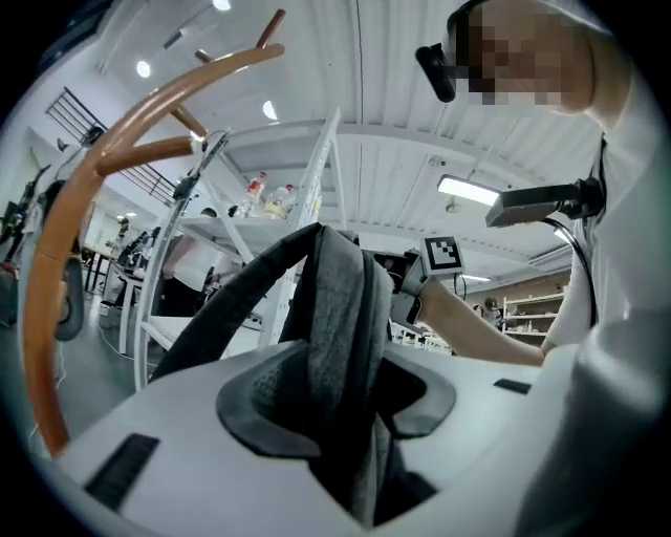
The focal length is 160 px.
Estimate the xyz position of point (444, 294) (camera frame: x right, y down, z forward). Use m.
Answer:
(0.155, 0.041, 0.199)

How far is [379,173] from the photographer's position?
1881 mm

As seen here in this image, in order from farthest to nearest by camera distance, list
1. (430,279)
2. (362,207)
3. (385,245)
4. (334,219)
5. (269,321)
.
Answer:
(385,245), (362,207), (334,219), (269,321), (430,279)

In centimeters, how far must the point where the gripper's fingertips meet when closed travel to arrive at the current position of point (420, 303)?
15.0

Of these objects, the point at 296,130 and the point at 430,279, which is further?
the point at 296,130

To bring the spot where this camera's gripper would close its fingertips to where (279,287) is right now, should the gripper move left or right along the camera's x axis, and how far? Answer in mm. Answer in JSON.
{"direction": "left", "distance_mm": 130}

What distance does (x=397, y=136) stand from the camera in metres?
1.171

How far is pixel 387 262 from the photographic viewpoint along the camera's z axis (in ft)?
0.756

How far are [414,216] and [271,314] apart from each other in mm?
2979

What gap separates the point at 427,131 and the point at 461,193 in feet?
2.588

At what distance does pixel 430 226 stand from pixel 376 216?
1107mm

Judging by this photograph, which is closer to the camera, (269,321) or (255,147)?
(269,321)

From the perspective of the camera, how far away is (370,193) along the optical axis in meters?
2.315

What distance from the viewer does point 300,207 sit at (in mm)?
376

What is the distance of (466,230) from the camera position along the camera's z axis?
102.17 inches

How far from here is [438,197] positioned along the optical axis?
2.022 metres

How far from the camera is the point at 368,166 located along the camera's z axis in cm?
179.7

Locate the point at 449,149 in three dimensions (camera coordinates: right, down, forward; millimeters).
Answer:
(1079, -1109, 1107)

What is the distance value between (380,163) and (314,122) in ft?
4.983

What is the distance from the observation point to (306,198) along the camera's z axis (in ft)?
1.249

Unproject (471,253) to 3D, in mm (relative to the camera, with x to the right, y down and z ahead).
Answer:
(3335, -309, 3191)

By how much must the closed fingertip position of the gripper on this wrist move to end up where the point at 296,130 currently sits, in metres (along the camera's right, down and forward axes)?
(-0.169, -0.605, 0.408)

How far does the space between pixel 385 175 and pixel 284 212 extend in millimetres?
1947

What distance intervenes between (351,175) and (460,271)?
221.3 cm

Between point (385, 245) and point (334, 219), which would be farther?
point (385, 245)

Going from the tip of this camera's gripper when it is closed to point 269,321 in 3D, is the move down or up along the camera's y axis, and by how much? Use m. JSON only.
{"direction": "down", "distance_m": 0.067}

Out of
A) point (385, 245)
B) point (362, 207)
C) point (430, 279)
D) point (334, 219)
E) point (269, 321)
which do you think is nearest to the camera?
point (430, 279)
